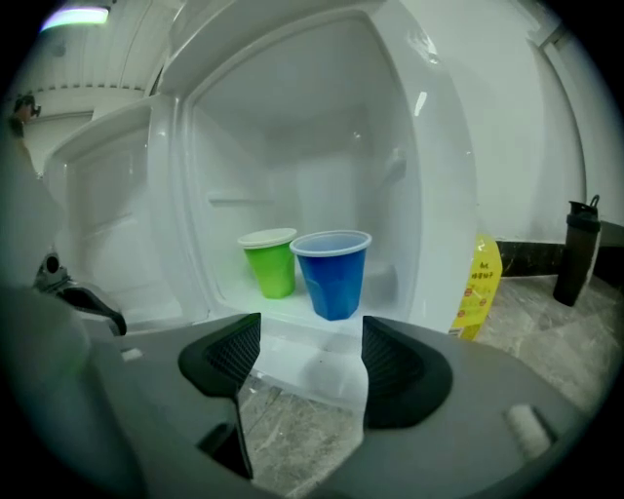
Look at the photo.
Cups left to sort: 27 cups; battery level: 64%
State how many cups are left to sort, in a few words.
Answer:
27 cups
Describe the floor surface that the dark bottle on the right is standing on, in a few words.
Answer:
Grey marble-look floor
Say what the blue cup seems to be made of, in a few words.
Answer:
Plastic or coated paper
Please report the distance between the lens and the green cup near 272,262. Round it. Answer in a sentence.
Answer:
It's about 16 centimetres away.
what is distance of pixel 411,320 to the camera
Round it. Answer in a sentence.
Answer:
It's roughly 9 centimetres from the lens.
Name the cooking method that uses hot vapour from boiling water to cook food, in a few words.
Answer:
Steaming
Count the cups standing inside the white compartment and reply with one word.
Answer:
Two
